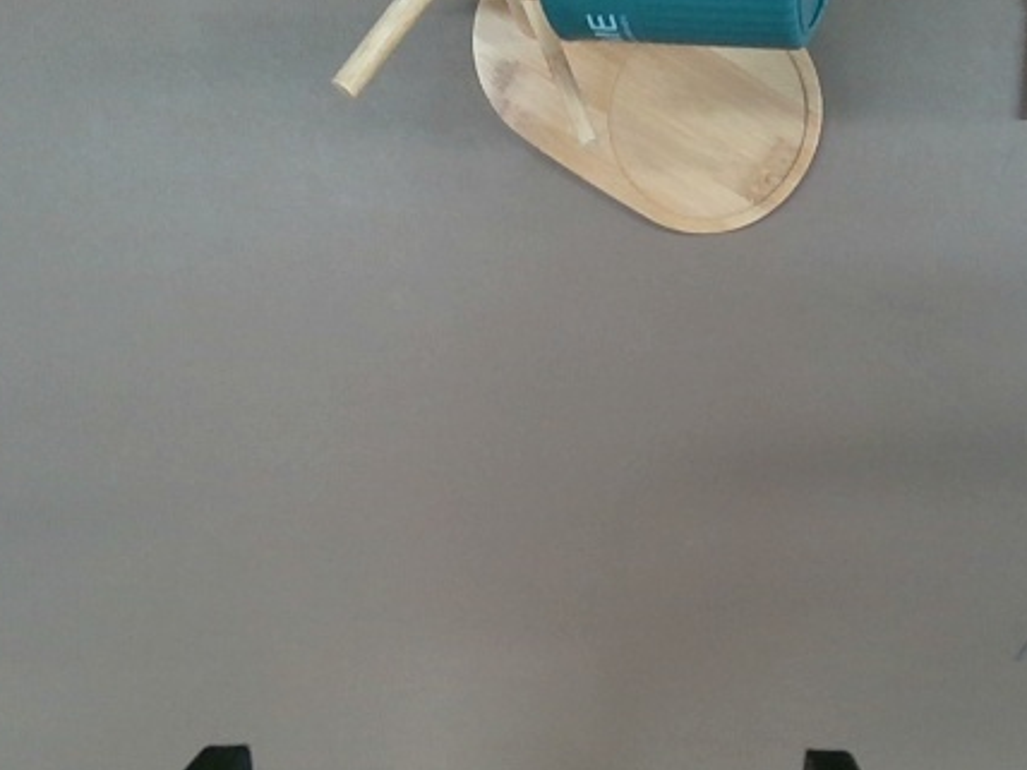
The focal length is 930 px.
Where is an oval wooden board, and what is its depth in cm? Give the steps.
Position in the image: (704, 149)
Opposite edges: (480, 82), (813, 157)
Span in the image = √((813 - 480)² + (157 - 82)²) = 341 px
Actual span ≈ 20.6 cm
Depth = focal length · actual span / span in the image = 930 · 20.6 / 341 = 56.2 cm
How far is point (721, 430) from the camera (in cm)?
61.9
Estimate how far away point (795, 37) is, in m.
0.335
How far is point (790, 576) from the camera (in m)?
0.646
